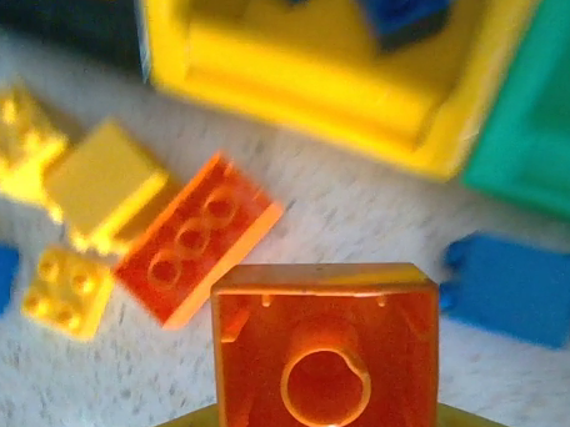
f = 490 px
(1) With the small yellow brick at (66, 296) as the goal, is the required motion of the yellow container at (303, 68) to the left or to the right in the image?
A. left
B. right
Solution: A
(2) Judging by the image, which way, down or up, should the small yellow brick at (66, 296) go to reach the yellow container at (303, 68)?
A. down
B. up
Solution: B
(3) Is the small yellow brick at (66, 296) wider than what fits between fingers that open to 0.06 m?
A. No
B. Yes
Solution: A
